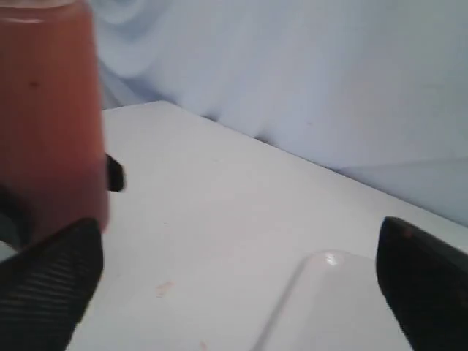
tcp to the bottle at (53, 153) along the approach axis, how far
76 mm
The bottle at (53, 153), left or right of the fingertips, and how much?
Left by 93 mm
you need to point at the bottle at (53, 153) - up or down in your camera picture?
Up
